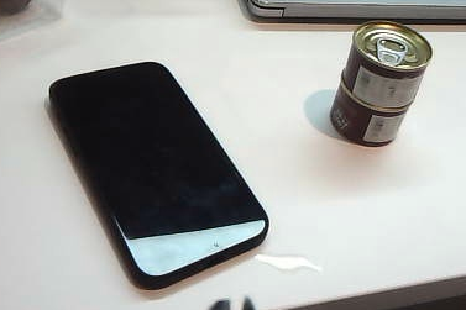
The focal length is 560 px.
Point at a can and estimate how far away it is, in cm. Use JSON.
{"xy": [389, 57], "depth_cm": 36.8}
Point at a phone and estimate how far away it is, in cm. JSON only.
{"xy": [181, 211], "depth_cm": 31.6}
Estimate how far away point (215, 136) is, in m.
0.365
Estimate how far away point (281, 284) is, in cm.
30.6
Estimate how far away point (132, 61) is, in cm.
42.2
